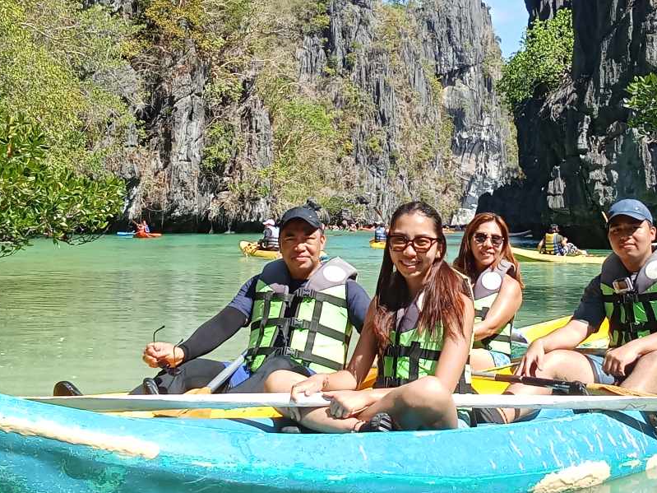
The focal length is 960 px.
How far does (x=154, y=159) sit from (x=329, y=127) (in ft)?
97.3

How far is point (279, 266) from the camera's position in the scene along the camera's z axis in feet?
17.0

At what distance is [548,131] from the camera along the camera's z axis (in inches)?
1795

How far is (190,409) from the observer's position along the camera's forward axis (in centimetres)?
439

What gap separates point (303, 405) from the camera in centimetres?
404

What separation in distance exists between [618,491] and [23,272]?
17.7m

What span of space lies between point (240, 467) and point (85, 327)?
26.8ft

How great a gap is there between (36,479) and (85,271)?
18846 mm

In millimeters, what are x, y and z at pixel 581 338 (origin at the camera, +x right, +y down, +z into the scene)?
(1453, 526, 5483)

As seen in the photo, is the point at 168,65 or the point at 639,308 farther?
the point at 168,65

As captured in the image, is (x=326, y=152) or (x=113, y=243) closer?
(x=113, y=243)

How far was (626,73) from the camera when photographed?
37497 mm

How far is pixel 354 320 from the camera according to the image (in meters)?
4.94

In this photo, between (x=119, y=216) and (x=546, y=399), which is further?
(x=119, y=216)

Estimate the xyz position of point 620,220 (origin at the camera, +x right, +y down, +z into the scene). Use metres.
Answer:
(1.61, -0.14, 5.22)

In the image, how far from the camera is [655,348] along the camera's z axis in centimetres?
502

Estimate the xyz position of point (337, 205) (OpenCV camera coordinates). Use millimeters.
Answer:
(716, -3124, 72161)

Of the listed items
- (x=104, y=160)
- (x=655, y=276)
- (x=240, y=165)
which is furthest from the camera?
(x=240, y=165)

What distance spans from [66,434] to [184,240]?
38828mm

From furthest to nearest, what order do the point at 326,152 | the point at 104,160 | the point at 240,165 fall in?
the point at 326,152, the point at 240,165, the point at 104,160

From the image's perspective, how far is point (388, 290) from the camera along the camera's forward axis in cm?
427

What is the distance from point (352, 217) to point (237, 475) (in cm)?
7309

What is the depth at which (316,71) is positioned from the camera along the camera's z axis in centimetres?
7814
